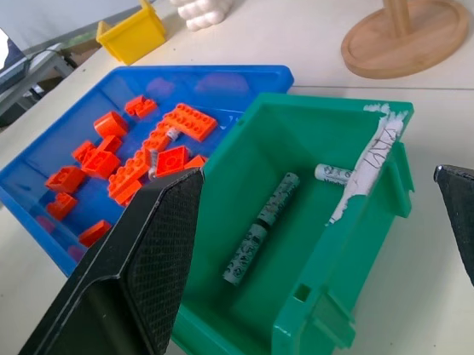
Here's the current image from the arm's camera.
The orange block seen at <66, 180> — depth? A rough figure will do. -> 42 centimetres
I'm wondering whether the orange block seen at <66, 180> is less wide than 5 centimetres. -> yes
